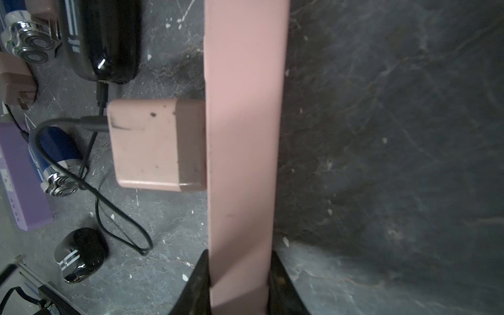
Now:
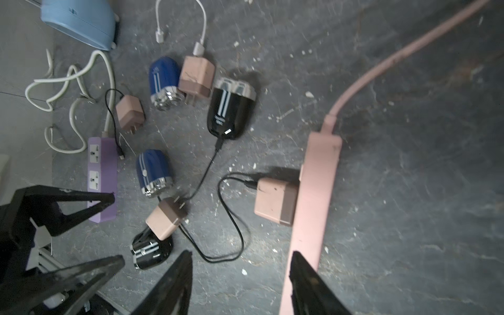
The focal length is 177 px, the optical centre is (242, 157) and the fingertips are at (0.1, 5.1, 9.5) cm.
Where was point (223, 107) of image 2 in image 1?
[72, 18]
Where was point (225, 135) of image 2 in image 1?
[101, 74]
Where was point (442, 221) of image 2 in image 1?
out of view
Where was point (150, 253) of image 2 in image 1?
[72, 263]
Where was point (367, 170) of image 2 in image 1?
[345, 79]
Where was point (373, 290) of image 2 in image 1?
[369, 303]
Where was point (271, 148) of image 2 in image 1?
[180, 82]
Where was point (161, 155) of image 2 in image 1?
[57, 131]
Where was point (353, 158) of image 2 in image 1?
[315, 60]
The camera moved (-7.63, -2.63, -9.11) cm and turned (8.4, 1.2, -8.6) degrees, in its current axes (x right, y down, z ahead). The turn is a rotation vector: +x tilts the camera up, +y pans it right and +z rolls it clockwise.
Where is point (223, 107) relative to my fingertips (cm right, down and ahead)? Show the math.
In image 1: (72, 18)
Lens distortion: small
Without the rotation = (72, 18) rotated by (-8.4, -1.2, 8.6) degrees = (102, 33)
Disparity in x = 102 − 223 = -121 px
Pixels from centre = 102 − 242 = -140 px
Depth = (focal length × move right − pixels from centre × move ahead) / disparity = (177 × (-7.63) − (-140) × (-9.11)) / (-121) = (-1350.51 − 1275.4) / (-121) = -2625.91 / (-121) = 21.7 cm
Right of the camera ≈ -2.3 cm
Down from the camera ≈ -5.7 cm
Offset = (right, down, depth) − fingertips = (-2.3, -5.7, 21.7) − (0.1, 5.1, 9.5) = (-2.4, -10.8, 12.2) cm
Would closing now pinch that exact spot? no
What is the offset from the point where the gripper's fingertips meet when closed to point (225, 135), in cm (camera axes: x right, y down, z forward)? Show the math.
In image 1: (101, 74)
Lens distortion: small
Without the rotation = (101, 74) rotated by (-8.4, -1.2, 8.6) degrees = (116, 84)
Disparity in x = 116 − 225 = -109 px
Pixels from centre = 116 − 242 = -126 px
Depth = (focal length × move right − pixels from centre × move ahead) / disparity = (177 × (-7.63) − (-126) × (-9.11)) / (-109) = (-1350.51 − 1147.86) / (-109) = -2498.37 / (-109) = 22.9 cm
Right of the camera ≈ -2.2 cm
Down from the camera ≈ -2.6 cm
Offset = (right, down, depth) − fingertips = (-2.2, -2.6, 22.9) − (0.1, 5.1, 9.5) = (-2.3, -7.7, 13.4) cm
Would closing now pinch that exact spot? no
